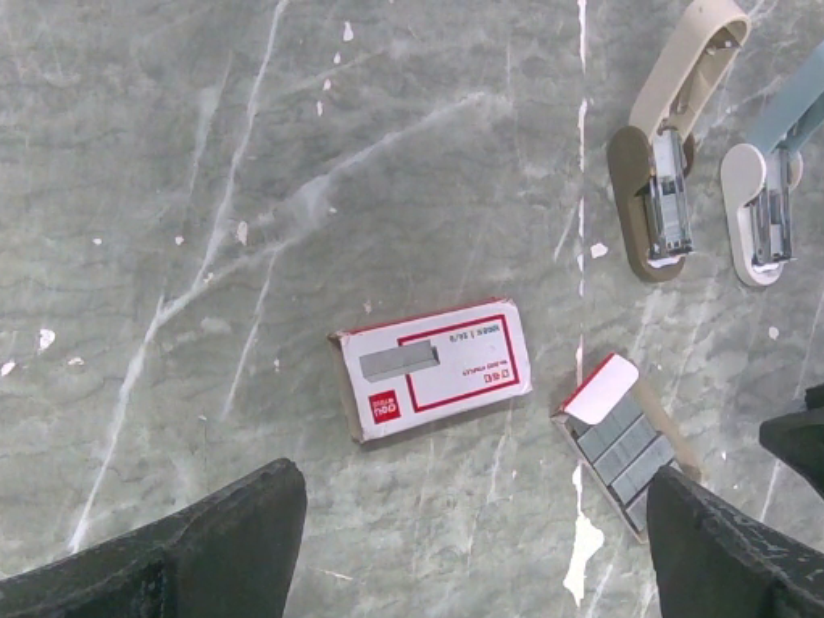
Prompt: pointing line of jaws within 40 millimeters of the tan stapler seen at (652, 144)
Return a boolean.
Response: False

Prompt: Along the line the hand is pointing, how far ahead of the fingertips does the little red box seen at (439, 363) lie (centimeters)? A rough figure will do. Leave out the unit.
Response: 8

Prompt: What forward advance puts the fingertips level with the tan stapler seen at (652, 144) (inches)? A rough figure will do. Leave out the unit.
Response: 7

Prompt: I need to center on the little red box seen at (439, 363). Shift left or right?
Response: left

